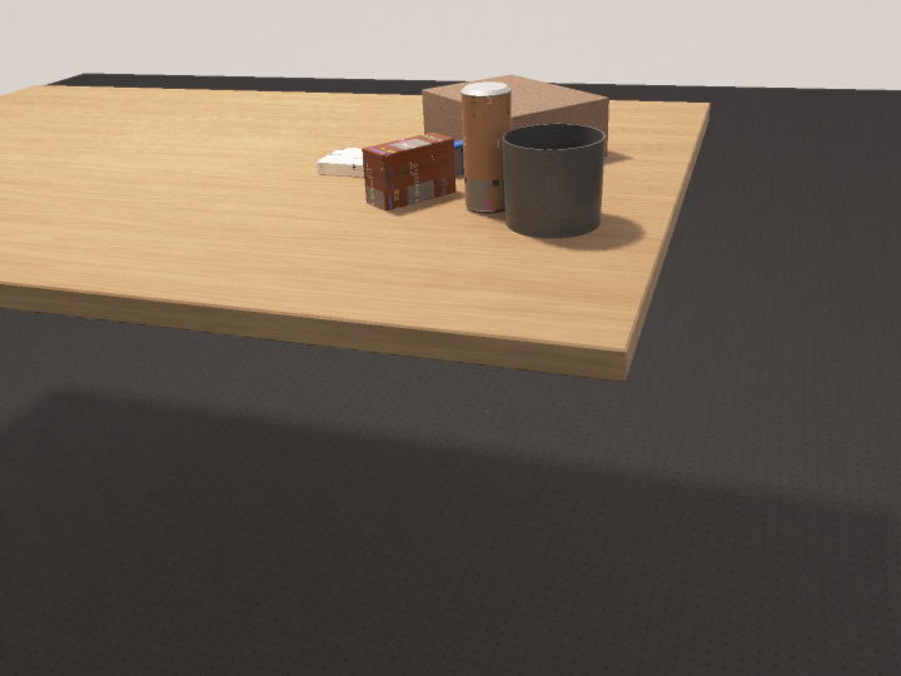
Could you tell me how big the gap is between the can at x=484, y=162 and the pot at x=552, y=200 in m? 0.009 m
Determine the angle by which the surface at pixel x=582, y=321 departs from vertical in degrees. 90 degrees
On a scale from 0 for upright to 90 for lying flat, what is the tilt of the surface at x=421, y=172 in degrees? 0 degrees
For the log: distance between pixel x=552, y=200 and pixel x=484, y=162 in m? 0.106 m
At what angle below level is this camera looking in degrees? 27 degrees
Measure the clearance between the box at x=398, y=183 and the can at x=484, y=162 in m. 0.043 m
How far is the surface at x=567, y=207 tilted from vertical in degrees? 2 degrees
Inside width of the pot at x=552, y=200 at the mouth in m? 0.101 m
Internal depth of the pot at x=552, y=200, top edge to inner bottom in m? 0.085 m
